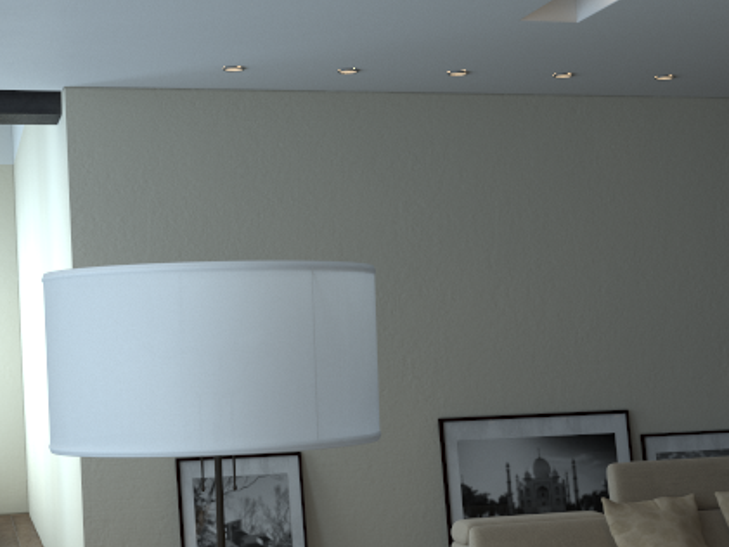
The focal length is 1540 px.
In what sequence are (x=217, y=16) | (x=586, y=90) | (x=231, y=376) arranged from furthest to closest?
(x=586, y=90) → (x=217, y=16) → (x=231, y=376)

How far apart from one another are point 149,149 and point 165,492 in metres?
1.86

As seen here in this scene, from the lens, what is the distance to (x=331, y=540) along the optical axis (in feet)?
28.2

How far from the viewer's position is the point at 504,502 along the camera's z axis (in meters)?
8.75

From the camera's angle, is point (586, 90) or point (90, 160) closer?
point (90, 160)

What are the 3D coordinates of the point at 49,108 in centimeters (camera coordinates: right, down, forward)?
(-173, -90, 862)

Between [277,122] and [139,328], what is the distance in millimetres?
5772

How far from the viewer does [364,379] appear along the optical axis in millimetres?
3135

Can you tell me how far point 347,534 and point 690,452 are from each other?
216cm

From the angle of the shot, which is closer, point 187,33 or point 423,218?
point 187,33

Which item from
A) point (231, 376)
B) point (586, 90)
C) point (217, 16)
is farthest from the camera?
point (586, 90)

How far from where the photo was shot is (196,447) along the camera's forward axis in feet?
9.58

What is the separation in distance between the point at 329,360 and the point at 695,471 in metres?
4.90

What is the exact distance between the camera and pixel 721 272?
9.28 metres

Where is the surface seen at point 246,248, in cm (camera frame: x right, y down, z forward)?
(-65, -13, 855)

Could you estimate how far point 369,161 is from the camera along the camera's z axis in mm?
8759

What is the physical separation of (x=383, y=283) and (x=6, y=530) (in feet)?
21.7

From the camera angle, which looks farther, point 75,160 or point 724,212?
point 724,212

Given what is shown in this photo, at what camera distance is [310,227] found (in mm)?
8655

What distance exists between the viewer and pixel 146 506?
27.3 ft

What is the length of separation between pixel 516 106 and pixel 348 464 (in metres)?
2.30

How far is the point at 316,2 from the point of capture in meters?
6.53

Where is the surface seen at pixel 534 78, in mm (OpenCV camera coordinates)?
(931, -1060, 8517)
